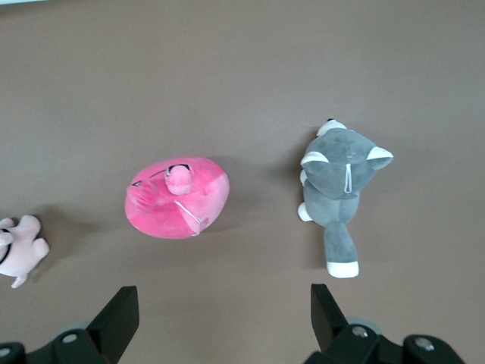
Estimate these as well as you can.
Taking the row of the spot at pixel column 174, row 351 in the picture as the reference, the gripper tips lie above it.
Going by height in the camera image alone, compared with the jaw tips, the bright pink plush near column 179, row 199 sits higher.
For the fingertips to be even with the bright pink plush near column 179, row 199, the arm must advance 0.299 m.
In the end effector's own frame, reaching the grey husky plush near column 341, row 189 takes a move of 0.169 m to the right, 0.013 m up and 0.307 m forward.
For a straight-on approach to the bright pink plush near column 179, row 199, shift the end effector 0.088 m to the left and 0.000 m up.
